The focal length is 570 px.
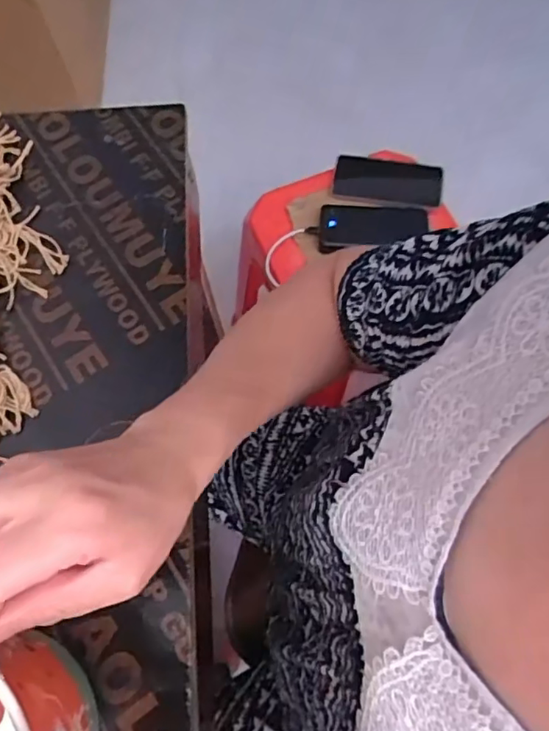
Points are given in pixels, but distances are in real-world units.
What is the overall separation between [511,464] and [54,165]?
1.409ft

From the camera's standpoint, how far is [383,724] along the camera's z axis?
25.8cm

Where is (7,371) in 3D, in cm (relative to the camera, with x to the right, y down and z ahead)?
(-19.4, 0.4, 41.2)

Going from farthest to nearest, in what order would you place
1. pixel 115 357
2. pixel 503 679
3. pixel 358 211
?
1. pixel 358 211
2. pixel 115 357
3. pixel 503 679

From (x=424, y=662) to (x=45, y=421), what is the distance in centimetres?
29.4

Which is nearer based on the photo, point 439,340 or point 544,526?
point 544,526

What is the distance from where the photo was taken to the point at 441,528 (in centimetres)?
25.7

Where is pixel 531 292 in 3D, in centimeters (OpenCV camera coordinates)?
(11.2, -3.2, 24.7)

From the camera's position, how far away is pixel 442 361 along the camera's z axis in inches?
11.35

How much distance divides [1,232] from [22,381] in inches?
4.98

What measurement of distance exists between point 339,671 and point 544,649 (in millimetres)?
136

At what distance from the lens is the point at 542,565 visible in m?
0.22

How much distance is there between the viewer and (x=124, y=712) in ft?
1.14

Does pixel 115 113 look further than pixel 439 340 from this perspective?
Yes

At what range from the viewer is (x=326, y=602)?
340mm

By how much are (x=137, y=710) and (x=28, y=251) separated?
0.34 metres

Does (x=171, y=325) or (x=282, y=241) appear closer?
(x=171, y=325)

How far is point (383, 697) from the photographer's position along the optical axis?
0.842 ft

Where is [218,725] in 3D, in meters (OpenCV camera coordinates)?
(-0.058, 0.375, 0.591)

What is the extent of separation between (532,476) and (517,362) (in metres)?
0.05

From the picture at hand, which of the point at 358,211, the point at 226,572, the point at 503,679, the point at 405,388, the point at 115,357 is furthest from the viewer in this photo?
the point at 226,572

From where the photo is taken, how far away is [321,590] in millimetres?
345

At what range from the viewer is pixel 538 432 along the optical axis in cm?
23.4
